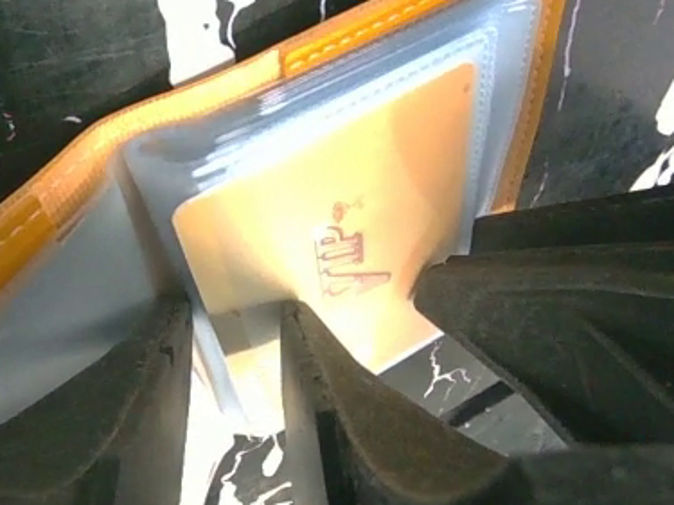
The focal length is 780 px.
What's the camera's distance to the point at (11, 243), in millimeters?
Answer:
112 millimeters
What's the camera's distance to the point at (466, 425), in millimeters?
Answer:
316 millimeters
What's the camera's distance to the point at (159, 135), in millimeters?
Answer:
115 millimeters
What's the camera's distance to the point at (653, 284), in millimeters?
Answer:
131 millimeters
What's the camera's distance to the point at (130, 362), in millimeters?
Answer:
104 millimeters
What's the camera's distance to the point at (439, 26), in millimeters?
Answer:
134 millimeters
